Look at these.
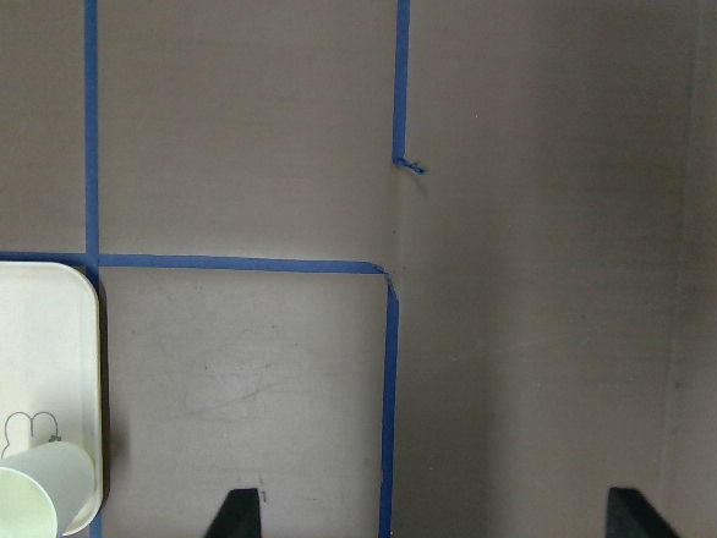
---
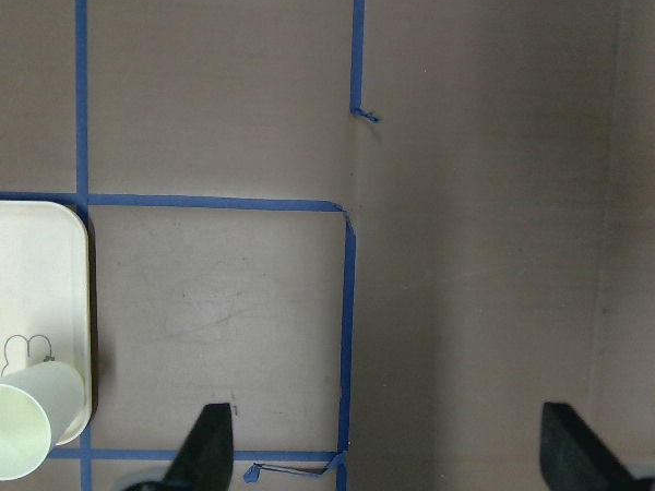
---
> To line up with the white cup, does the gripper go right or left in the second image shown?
left
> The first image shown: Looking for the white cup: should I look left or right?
left
